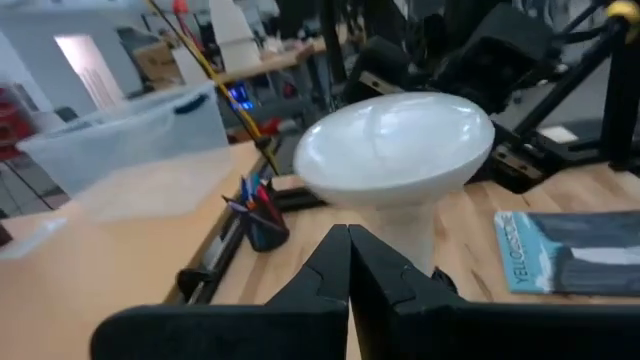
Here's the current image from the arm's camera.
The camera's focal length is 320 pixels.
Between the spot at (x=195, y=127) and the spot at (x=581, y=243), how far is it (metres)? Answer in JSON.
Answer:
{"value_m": 0.811}
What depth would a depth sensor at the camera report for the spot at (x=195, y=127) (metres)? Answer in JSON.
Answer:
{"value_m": 0.821}
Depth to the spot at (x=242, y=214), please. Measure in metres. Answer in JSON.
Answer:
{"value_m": 0.585}
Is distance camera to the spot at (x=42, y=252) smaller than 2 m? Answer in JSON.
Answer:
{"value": true}
